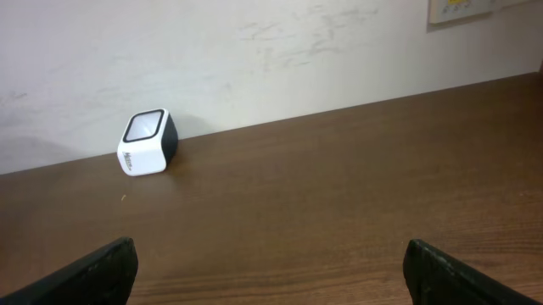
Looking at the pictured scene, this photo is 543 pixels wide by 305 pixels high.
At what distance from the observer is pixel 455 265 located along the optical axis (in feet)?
0.235

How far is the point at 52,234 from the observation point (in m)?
0.423

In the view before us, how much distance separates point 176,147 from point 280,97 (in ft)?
0.820

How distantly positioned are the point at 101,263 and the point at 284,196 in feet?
1.061

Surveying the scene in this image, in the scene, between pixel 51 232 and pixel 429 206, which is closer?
pixel 429 206

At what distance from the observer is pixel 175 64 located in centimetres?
56.8

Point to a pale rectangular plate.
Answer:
(462, 9)

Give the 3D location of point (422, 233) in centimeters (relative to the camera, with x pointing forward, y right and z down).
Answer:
(29.3, 16.4, 8.8)

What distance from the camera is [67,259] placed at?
0.366 metres

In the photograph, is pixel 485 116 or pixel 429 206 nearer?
pixel 429 206

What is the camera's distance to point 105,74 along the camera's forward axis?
1.892 feet

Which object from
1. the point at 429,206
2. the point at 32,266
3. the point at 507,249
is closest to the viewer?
the point at 507,249

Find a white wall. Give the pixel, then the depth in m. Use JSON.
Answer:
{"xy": [297, 59], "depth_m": 0.563}

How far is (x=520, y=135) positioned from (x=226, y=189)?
1.476 feet

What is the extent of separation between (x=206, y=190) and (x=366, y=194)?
0.244 m

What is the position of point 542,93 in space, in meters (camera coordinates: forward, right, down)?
(0.503, 0.503, -0.107)

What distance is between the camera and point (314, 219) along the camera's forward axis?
0.343 meters

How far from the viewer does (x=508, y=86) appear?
0.552m

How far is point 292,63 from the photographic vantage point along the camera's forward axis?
1.860 feet
